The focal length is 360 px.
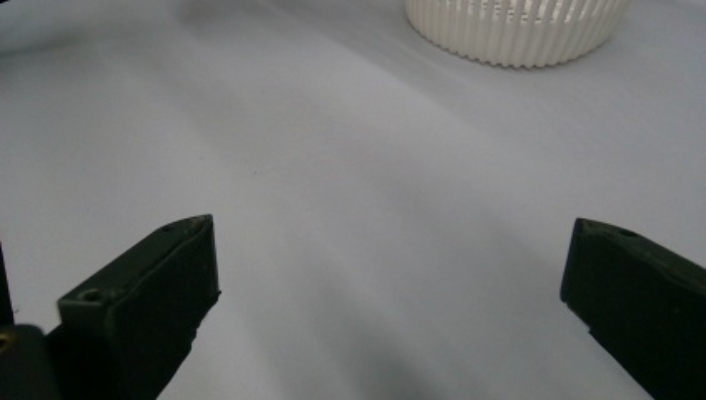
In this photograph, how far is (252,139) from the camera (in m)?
0.22

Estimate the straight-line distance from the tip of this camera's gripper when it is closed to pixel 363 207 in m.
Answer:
0.07

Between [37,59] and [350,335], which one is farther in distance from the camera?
[37,59]

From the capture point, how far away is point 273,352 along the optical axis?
147mm

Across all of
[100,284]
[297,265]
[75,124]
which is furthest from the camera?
[75,124]

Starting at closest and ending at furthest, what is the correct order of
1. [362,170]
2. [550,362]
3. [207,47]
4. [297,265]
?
[550,362] < [297,265] < [362,170] < [207,47]

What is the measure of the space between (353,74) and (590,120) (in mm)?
146

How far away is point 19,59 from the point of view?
316 millimetres

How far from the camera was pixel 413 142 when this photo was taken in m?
0.20

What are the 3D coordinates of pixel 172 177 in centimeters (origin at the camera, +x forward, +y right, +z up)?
(21.1, -10.5, 1.3)

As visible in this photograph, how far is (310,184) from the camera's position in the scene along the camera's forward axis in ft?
0.65

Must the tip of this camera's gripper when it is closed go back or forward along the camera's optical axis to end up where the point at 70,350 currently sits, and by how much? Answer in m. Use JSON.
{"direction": "back", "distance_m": 0.055}

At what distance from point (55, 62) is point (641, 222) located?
0.43 meters

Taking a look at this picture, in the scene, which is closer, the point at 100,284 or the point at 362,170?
the point at 100,284

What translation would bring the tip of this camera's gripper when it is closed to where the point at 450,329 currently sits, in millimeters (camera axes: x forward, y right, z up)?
(32, 30, -45)

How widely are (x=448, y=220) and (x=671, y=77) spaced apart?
168 mm

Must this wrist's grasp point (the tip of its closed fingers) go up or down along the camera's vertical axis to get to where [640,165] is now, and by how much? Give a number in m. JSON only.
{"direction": "up", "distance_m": 0.023}

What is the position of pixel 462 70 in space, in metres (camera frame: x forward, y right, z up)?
(0.237, 0.072, 0.085)

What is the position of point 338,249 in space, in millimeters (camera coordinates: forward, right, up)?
(171, -6, -23)

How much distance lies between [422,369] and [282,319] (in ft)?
0.20

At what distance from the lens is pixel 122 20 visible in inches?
13.33

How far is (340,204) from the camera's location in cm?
18.7

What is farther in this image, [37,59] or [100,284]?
[37,59]

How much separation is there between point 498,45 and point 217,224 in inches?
7.73

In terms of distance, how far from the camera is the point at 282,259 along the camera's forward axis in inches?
6.77

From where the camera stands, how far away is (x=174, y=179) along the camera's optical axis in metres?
0.21

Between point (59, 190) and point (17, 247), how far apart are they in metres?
0.04
